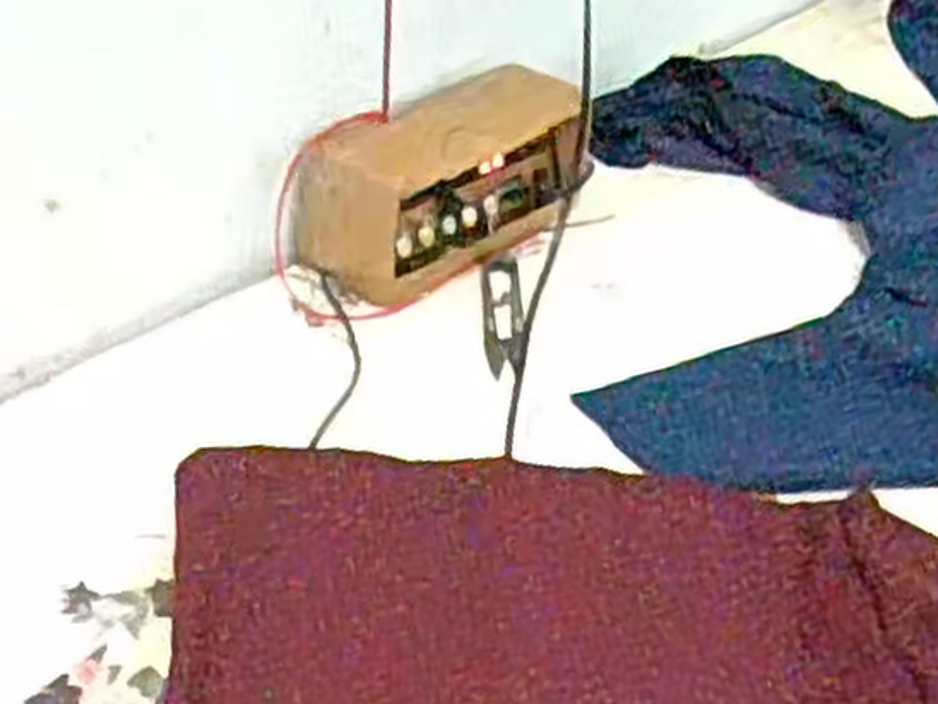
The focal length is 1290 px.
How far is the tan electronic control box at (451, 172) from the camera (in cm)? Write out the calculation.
Endpoints: (290, 248), (577, 135)
True size ~ 18.5 cm
Size in pixels = sqrt((577 - 290)**2 + (248 - 135)**2) = 308 px
Depth = focal length * true size / size in pixels = 1290 * 18.5 / 308 = 77.5 cm
